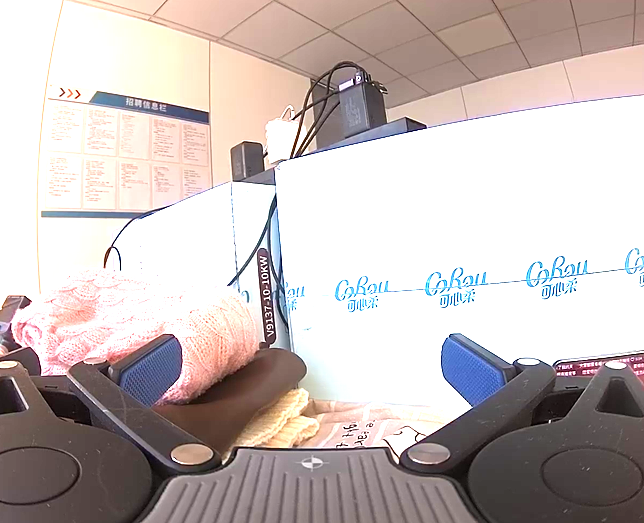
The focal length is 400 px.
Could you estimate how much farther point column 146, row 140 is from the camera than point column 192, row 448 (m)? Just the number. 2.18
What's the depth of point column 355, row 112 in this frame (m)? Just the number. 0.43
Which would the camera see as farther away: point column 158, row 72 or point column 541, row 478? point column 158, row 72
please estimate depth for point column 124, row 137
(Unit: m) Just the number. 2.13
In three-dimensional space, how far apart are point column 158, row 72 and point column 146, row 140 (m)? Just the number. 0.51
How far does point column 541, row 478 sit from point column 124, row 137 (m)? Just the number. 2.53
